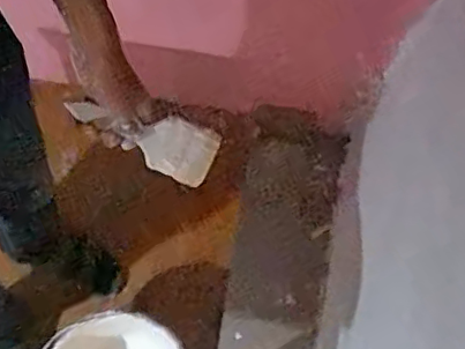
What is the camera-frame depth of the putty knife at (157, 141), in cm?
68.5
